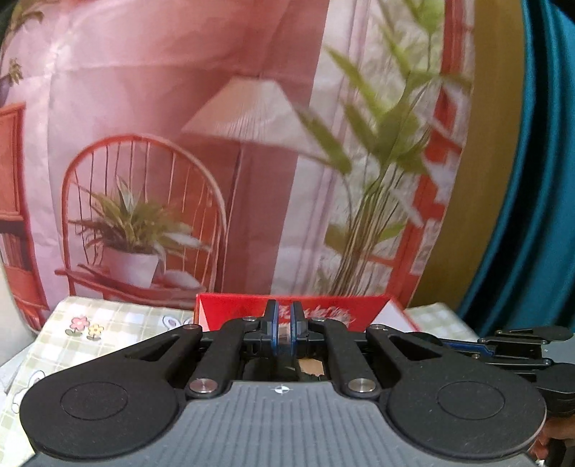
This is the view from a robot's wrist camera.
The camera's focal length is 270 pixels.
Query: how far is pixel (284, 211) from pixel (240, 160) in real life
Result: 5.2 inches
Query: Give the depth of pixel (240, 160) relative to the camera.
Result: Maybe 18.5 inches.
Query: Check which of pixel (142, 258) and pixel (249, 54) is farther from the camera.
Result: Pixel (142, 258) is the more distant one.
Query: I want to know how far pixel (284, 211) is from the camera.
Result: Maybe 20.5 inches.
